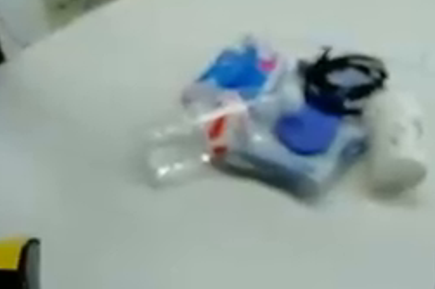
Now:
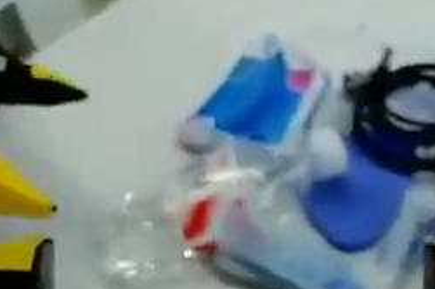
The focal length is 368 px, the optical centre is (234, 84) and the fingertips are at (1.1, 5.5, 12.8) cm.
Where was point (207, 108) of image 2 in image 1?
[203, 77]
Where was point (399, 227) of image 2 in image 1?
[336, 143]
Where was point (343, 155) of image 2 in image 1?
[301, 98]
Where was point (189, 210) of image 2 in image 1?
[214, 120]
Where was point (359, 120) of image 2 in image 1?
[308, 85]
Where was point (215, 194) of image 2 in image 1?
[230, 112]
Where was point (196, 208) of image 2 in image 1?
[218, 119]
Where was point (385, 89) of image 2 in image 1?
[325, 70]
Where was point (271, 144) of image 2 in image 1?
[250, 99]
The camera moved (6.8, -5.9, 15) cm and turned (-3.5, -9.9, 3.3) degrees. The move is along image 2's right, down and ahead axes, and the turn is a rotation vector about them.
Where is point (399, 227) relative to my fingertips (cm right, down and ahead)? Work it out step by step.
Same point in image 1: (336, 143)
Lens distortion: too large to triangulate
Estimated depth: about 20.5 cm
Right of the camera: about 10.5 cm
Down from the camera: about 9.2 cm
Offset = (right, down, depth) - fingertips = (10.5, 9.2, 20.5) - (1.1, 5.5, 12.8) = (9.4, 3.7, 7.7) cm
Is that point where the fingertips would close? no
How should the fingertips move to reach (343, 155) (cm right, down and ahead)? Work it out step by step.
Same point in image 1: (301, 98)
Lens distortion: small
With the camera's turn undone = (301, 98) rotated by (3.5, 9.9, -3.3) degrees = (370, 70)
Shift in y = 70 - 155 = -85 px
Pixels from centre = 70 - 84 = -14 px
Depth = (focal length * move down - pixels from centre * move ahead) / shift = (368 * (-5.9) - (-14) * 15) / (-85) = (-2171.2 - (-210)) / (-85) = -1961.2 / (-85) = 23.1 cm
Right of the camera: about 7.2 cm
Down from the camera: about 4.7 cm
Offset = (right, down, depth) - fingertips = (7.2, 4.7, 23.1) - (1.1, 5.5, 12.8) = (6.1, -0.8, 10.3) cm
Is that point where the fingertips would close? no
